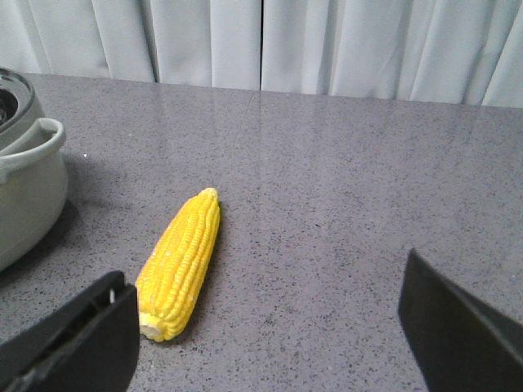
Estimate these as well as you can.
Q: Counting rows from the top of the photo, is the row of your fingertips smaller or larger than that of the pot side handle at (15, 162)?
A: The row number is larger for the fingertips.
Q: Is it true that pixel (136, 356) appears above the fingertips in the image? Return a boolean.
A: False.
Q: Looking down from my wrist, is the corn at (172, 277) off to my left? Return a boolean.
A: true
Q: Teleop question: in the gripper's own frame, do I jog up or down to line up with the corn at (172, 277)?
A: Go down.
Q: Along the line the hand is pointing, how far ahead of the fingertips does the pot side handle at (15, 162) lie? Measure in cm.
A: Estimated 20.5 centimetres.
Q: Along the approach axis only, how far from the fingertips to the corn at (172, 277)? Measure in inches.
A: Looks like 6.9 inches.
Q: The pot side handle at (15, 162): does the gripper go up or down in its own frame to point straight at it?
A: It's down.
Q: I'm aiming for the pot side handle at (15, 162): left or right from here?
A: It's left for the pot side handle at (15, 162).
